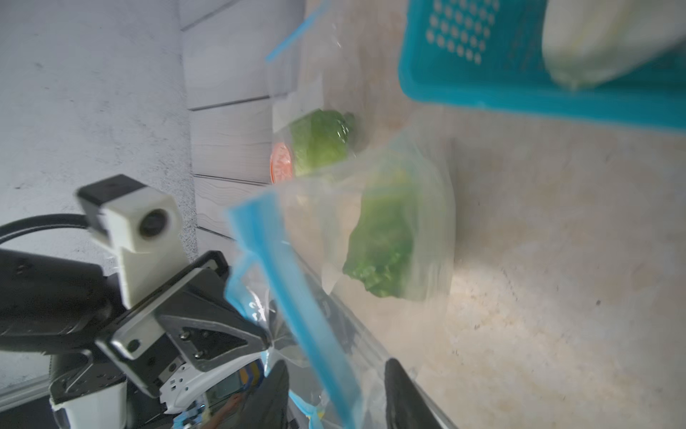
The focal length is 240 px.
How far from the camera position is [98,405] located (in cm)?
27.8

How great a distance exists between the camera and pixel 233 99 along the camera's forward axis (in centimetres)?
52.3

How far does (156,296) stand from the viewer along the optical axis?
170 millimetres

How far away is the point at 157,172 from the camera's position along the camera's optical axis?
514mm

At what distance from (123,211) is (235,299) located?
0.081 metres

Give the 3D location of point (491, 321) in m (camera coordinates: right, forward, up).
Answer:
(0.185, 0.290, -0.106)

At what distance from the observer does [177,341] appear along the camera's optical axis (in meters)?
0.177

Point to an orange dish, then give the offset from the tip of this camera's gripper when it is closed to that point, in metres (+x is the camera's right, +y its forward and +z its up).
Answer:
(280, 163), offset (-0.118, 0.389, 0.171)

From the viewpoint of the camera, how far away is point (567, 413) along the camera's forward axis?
0.243 metres

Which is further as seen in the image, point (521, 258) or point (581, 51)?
point (521, 258)

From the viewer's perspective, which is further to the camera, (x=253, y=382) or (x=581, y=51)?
(x=253, y=382)

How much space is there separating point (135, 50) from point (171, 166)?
0.643 feet

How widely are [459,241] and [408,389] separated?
0.272 metres

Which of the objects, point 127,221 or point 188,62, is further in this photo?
point 188,62

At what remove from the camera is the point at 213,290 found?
0.175 meters

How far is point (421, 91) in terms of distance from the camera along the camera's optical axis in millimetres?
220

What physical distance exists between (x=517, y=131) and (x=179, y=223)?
31.6cm

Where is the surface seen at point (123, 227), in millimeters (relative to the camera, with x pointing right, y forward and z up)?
(-125, 139, 0)
